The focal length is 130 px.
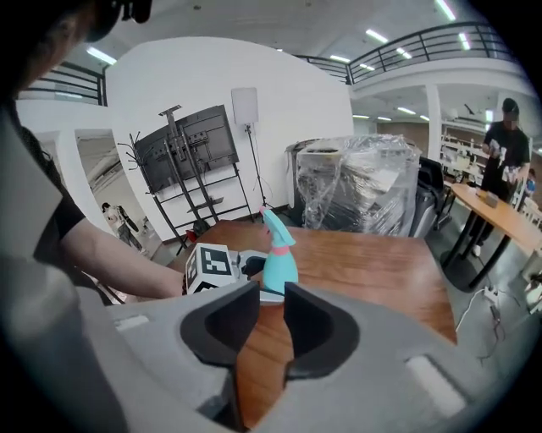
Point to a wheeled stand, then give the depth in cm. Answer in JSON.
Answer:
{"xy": [187, 156], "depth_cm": 113.8}

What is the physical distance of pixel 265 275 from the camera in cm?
24.0

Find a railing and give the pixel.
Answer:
[457,42]

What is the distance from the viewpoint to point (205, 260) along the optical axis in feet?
0.59

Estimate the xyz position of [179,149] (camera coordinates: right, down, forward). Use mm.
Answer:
(-967, -704, 1069)

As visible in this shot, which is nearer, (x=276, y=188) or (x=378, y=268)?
(x=378, y=268)

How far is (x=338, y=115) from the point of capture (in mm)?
1626

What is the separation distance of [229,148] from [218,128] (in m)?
0.26

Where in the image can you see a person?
(508, 140)

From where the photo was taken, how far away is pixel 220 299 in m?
0.07

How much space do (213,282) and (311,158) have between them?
2.068ft

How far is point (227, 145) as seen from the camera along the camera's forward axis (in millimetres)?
1271

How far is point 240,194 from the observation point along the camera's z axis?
1.66m

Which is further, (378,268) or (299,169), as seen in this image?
(299,169)

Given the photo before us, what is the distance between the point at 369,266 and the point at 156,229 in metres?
2.61

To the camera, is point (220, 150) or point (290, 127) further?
point (290, 127)

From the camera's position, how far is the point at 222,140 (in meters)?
1.23

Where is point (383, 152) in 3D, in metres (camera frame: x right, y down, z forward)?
(0.427, -0.249, 0.374)

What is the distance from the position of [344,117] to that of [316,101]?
60.8 centimetres

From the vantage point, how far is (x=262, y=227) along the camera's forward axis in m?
0.59
